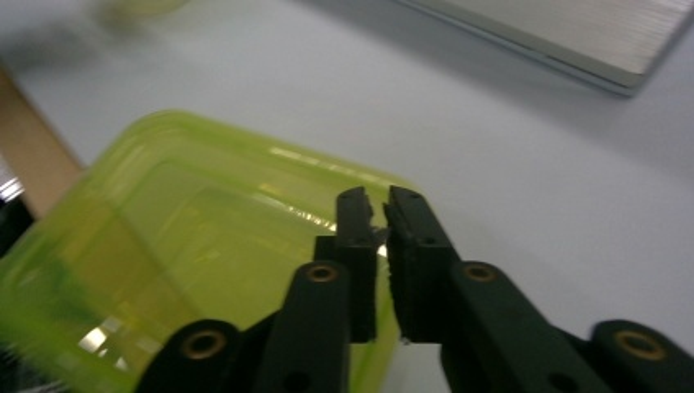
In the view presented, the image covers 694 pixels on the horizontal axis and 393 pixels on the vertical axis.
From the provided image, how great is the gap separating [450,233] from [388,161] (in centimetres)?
5.5

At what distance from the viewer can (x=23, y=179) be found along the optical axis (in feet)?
0.763

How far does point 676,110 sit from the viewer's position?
0.199 metres

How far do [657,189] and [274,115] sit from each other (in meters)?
0.217

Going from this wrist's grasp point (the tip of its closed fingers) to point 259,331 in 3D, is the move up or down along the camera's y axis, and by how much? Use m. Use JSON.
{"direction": "down", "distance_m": 0.018}

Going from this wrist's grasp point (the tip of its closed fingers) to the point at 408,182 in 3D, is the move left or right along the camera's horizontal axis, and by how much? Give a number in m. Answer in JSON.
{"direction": "right", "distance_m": 0.025}

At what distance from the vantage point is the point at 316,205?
0.197 metres

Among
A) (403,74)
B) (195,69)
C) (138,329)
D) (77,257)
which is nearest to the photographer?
(138,329)

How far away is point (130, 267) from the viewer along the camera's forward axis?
19.2cm

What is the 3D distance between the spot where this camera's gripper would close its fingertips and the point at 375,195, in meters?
0.083

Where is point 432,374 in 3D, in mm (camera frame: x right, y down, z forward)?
(37, 76, 152)

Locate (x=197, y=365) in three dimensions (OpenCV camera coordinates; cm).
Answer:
(-2.2, 2.5, 5.2)

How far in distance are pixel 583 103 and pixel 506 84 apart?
4.5 cm

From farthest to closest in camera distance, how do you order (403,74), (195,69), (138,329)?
(195,69) → (403,74) → (138,329)

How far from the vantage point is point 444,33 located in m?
0.255

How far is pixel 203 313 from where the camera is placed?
175 mm

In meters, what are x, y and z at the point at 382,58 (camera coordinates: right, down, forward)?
(0.025, -0.097, 0.249)

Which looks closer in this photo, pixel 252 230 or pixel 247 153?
pixel 252 230

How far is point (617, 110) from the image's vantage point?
8.03 inches

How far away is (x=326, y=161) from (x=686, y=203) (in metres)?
0.183

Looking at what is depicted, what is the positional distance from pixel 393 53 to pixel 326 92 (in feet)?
0.188

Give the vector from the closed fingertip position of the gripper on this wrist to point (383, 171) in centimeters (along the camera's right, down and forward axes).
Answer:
(1.2, -2.1, 9.0)

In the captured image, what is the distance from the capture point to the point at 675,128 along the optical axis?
19.4cm

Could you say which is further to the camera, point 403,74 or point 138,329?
point 403,74

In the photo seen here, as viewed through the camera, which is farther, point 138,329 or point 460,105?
point 460,105

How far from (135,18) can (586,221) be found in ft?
1.233

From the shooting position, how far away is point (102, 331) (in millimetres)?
176
